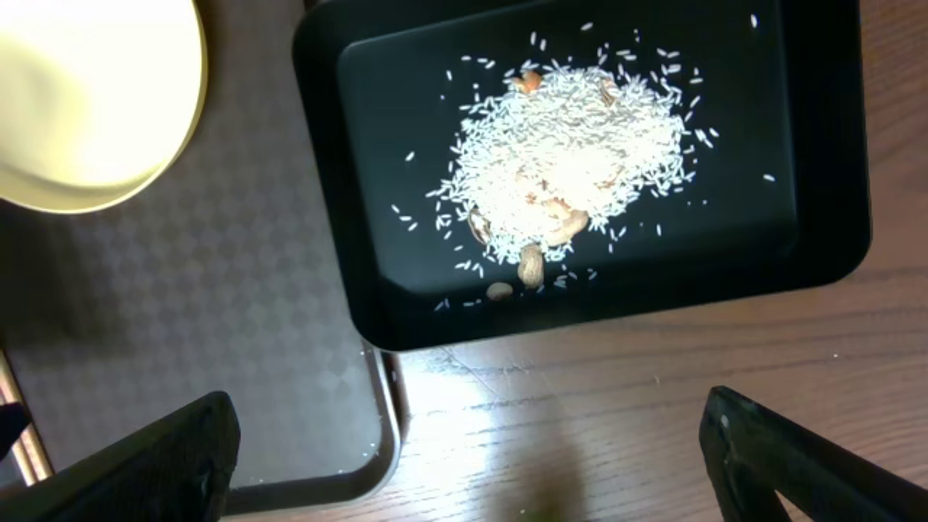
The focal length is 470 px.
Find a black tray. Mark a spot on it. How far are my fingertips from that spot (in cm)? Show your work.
Where the fingertips would meet: pixel (458, 431), depth: about 9.5 cm
Black tray: pixel (775, 237), depth: about 27.3 cm
Forward = object depth - fingertip depth = 27.3 - 9.5 = 17.8 cm
Right of the fingertips: about 18.4 cm
Down from the fingertips: about -4.8 cm
Total distance = sqrt(forward^2 + right^2 + down^2) = sqrt(17.8^2 + 18.4^2 + (-4.8)^2) = 26.0 cm
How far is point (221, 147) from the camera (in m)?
0.289
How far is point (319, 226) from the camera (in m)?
0.292
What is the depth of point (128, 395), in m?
0.323
